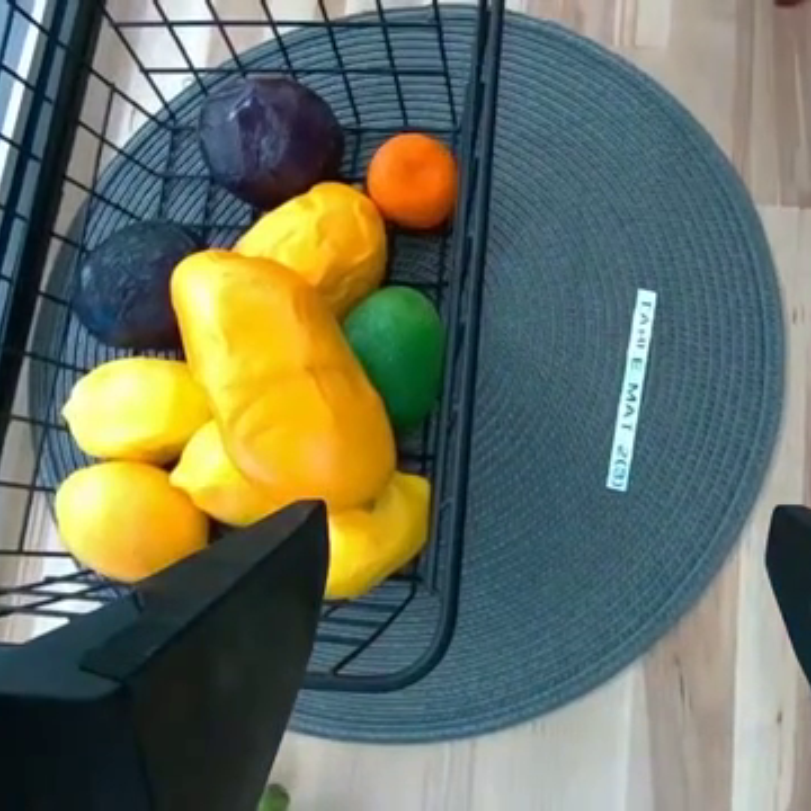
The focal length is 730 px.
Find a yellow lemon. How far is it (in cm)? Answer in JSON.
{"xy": [129, 519], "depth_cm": 31.2}
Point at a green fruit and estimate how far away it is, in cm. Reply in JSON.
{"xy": [390, 325], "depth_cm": 31.4}
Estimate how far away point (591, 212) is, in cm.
36.0
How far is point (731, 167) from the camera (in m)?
0.36
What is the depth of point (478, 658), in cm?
32.2
